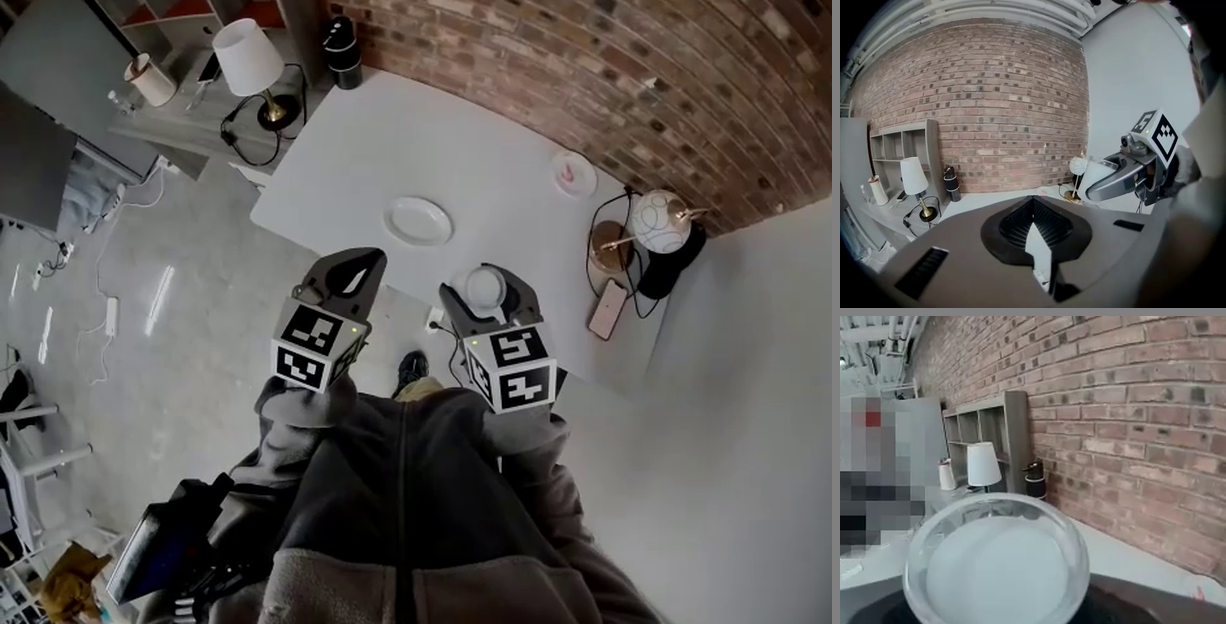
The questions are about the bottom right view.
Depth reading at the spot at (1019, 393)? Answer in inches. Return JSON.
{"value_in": 32.6}

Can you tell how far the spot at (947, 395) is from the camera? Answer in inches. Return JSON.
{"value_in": 64.0}

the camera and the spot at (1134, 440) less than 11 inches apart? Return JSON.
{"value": false}

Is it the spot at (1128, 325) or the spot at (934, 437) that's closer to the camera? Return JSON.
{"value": "spot at (1128, 325)"}

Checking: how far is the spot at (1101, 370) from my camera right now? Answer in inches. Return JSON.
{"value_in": 22.8}

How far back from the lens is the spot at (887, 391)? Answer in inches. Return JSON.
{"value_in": 79.6}

